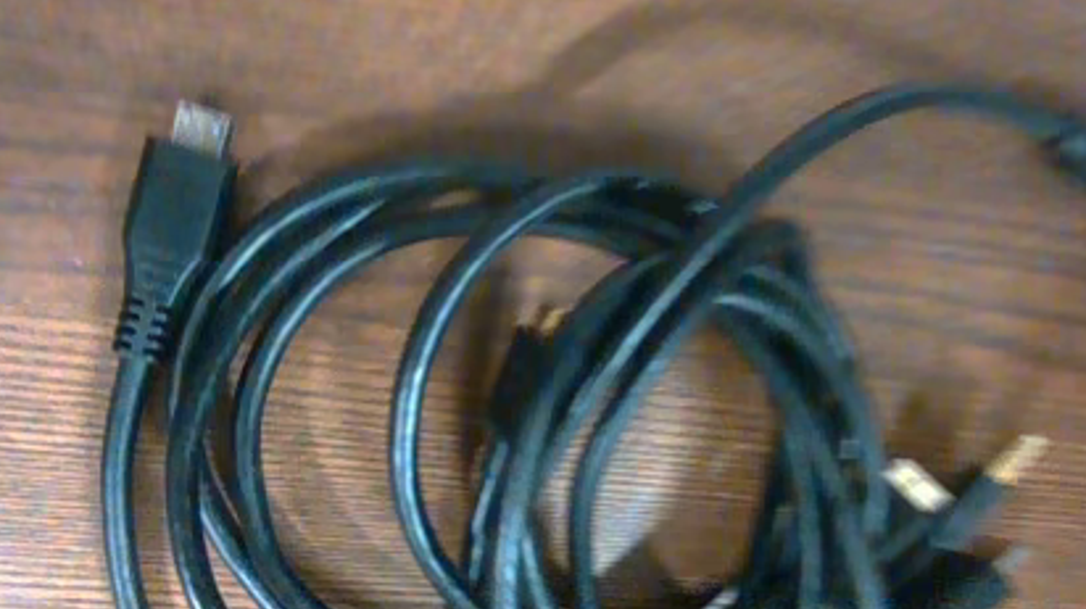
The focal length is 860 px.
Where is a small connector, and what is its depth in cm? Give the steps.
Location: (188, 172)
Edges: (140, 353), (205, 109)
Size in pixels = √((205 - 140)² + (353 - 109)²) = 253 px
True size ≈ 4.6 cm
Distance = focal length × true size / size in pixels = 860 × 4.6 / 253 = 15.6 cm
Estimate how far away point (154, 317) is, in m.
0.152
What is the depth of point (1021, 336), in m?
0.203
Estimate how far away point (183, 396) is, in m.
0.155
